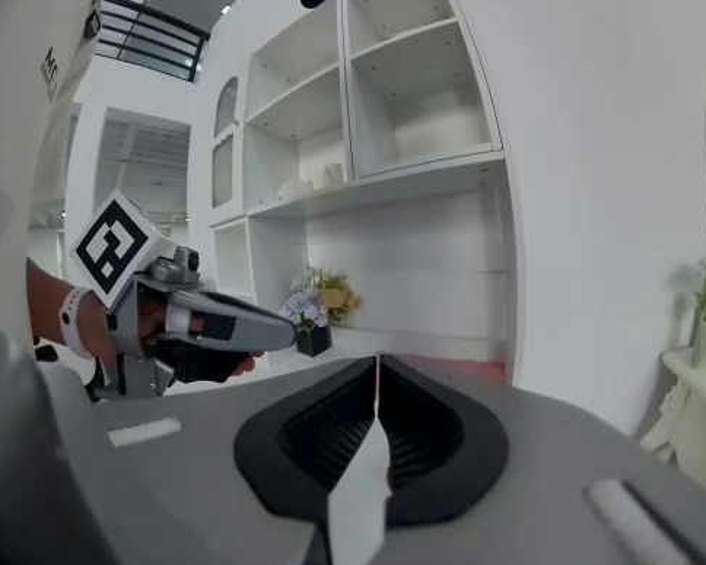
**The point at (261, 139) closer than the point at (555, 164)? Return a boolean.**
False

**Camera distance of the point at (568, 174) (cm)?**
31.0 cm

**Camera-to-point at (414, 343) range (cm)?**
63.1 cm

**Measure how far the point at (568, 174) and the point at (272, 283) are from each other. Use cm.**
89.1 cm

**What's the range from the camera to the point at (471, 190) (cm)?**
47.5 cm

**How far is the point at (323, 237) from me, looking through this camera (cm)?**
72.8 cm

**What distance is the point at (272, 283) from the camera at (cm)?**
74.2 cm

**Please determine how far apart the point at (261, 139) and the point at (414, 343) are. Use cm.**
83.7 cm

